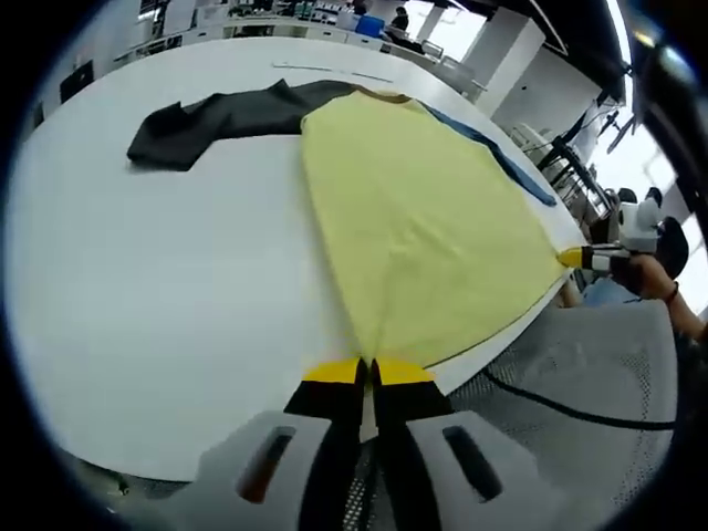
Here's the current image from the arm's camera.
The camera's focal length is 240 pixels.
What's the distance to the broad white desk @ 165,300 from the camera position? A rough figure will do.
About 101 millimetres
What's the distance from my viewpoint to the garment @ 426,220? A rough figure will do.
About 203 millimetres
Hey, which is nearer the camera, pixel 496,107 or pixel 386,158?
Pixel 386,158
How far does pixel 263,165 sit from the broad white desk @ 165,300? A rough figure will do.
About 135 millimetres
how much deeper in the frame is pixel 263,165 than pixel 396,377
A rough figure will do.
About 88 millimetres
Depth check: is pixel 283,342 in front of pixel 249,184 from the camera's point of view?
Yes
